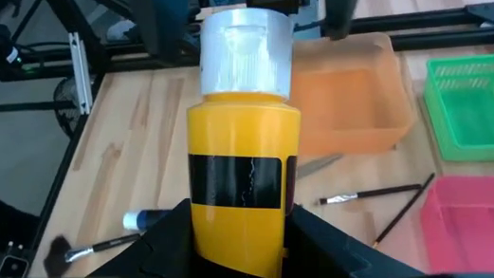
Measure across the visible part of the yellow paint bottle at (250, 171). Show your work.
True size: about 2.8 cm
Endpoints: (190, 171), (294, 171)
Apparent size = 294 - 190 = 104 px
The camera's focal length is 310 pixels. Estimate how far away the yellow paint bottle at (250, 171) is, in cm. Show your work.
Distance from the camera = focal length * true size / apparent size = 310 * 2.8 / 104 = 8.3 cm
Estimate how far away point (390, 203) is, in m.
0.411
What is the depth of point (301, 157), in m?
0.473
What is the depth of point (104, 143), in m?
0.570
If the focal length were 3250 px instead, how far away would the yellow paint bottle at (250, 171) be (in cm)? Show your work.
Distance from the camera = focal length * true size / apparent size = 3250 * 2.8 / 104 = 87.5 cm
